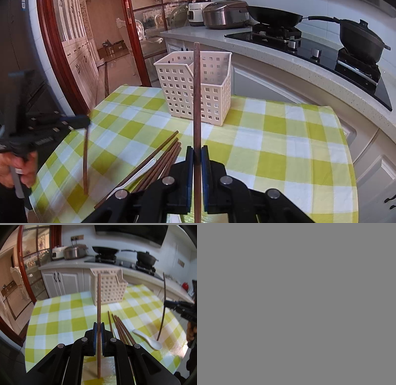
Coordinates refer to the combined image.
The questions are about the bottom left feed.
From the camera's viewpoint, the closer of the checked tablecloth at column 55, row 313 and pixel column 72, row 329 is pixel column 72, row 329.
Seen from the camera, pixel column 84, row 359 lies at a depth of 17.9 cm.
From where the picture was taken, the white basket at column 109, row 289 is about 29.6 cm away.
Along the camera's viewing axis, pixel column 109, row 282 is 27.4 cm out.
